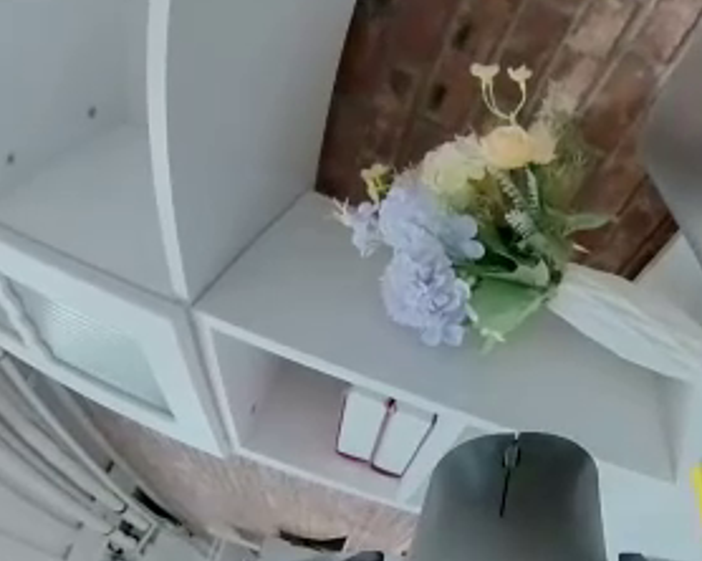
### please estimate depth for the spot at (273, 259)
It's about 0.404 m away.

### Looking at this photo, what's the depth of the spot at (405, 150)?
The camera is 0.510 m from the spot at (405, 150).

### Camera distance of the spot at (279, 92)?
I'd say 0.346 m.

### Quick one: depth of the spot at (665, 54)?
0.306 m or so.

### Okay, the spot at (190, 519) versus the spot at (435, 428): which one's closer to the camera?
The spot at (435, 428) sits closer.

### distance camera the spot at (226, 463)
1.581 m from the camera.

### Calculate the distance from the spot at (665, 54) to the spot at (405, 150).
Somewhere around 0.330 m.

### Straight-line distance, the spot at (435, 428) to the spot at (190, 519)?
It's about 3.486 m.

